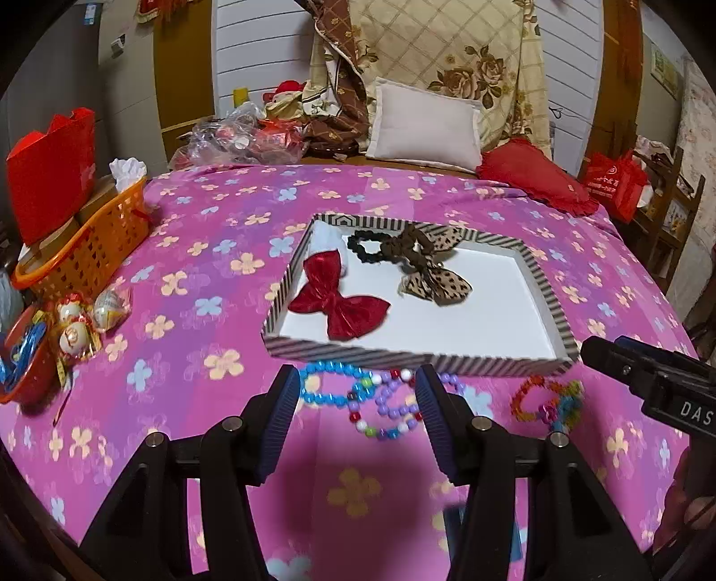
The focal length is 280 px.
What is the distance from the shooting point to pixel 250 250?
1.250ft

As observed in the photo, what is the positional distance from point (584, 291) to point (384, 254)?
13.97 inches

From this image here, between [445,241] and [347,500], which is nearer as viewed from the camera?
[347,500]

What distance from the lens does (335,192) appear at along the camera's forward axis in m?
0.529

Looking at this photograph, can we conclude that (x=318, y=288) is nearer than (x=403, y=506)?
No

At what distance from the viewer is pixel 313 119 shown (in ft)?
2.525

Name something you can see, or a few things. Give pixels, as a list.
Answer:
- orange basket [96,244]
- blue bead bracelet [331,384]
- purple bead bracelet [395,413]

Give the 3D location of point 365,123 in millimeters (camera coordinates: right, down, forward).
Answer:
(23, -599, 796)

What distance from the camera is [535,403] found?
22.4 centimetres

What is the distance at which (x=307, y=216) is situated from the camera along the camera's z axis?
0.458 m

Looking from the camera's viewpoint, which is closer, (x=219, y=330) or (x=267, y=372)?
(x=267, y=372)

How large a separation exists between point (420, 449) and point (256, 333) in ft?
0.651

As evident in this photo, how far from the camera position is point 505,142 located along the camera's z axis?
2.746ft

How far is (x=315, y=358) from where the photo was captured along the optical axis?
246 millimetres

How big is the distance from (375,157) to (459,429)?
0.900m

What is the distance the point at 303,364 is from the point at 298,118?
35.55 inches

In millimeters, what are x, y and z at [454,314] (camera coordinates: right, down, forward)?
(111, 17, 306)

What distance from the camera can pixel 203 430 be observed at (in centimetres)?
19.7
